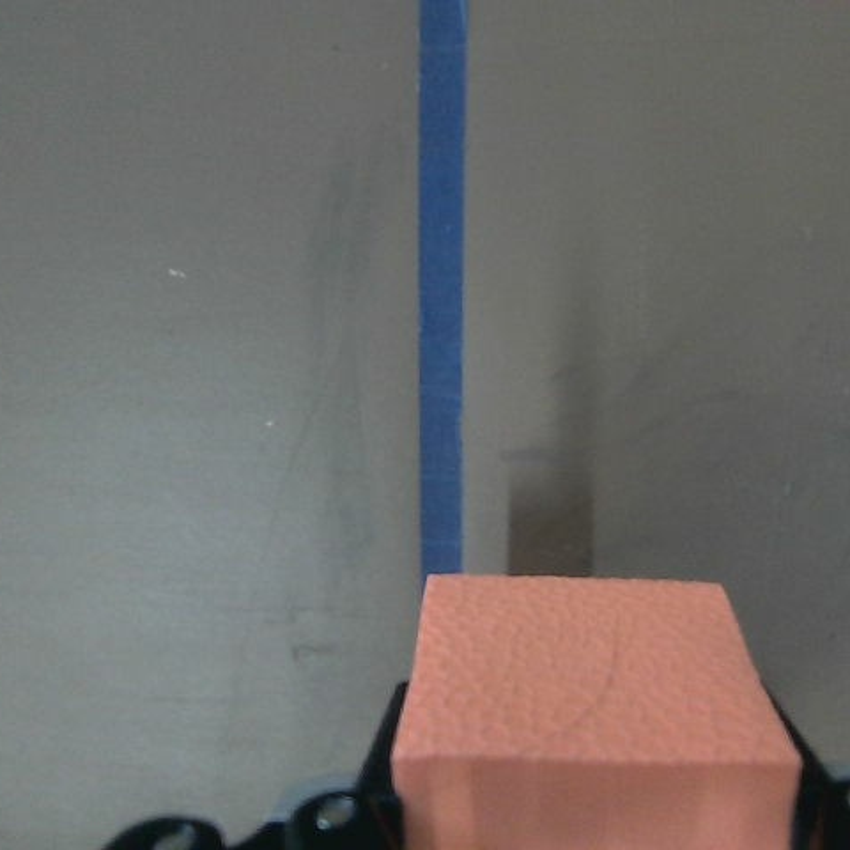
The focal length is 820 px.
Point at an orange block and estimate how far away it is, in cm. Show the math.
Location: (585, 712)
Endpoints: (402, 712), (774, 712)
Apparent size = 774 - 402 = 372 px
Real size ~ 6.0 cm
Distance from the camera = focal length * real size / apparent size = 820 * 6.0 / 372 = 13.2 cm
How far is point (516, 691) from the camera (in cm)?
13.7
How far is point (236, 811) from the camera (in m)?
0.21
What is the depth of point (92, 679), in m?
0.21
